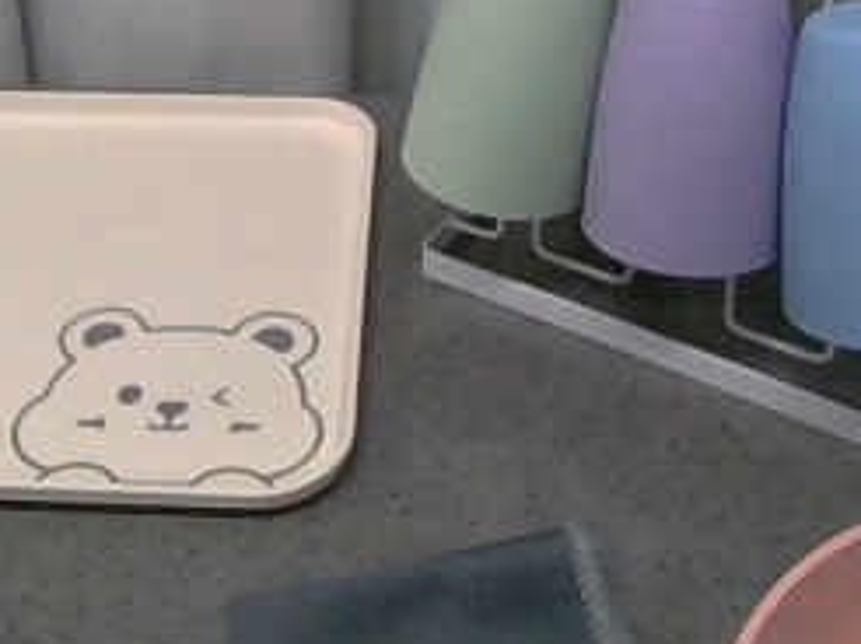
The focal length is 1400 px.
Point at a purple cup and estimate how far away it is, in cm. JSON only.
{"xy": [687, 134], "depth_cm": 48.8}
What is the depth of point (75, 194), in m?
0.67
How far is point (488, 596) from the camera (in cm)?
44.2
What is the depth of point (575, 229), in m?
0.61
